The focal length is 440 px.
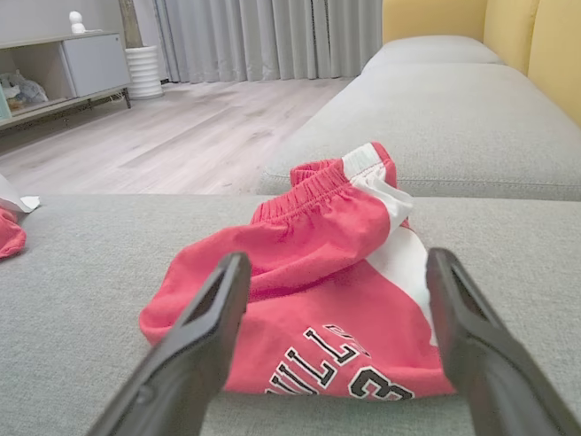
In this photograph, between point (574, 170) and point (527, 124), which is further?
point (527, 124)

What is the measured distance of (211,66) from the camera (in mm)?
3955

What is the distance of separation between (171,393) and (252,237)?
175mm

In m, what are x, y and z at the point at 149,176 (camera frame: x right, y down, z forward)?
(-0.547, -0.159, 1.768)

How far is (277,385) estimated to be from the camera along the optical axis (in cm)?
20.0

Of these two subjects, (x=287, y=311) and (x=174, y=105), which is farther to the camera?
(x=174, y=105)

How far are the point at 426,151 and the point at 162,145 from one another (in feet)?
5.755

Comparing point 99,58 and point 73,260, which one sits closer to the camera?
point 73,260

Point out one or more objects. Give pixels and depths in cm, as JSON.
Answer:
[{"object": "black lettering", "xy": [317, 354], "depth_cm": 20.0}]

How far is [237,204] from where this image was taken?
471 millimetres

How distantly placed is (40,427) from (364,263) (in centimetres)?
18.8

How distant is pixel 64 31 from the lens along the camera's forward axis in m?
2.998

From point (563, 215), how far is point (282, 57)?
364.1 centimetres

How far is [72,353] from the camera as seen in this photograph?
275 mm

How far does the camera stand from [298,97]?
3.018 metres

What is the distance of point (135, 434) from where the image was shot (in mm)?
65

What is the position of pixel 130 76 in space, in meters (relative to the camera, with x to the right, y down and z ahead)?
(-1.074, -0.955, 3.082)

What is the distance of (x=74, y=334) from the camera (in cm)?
28.9
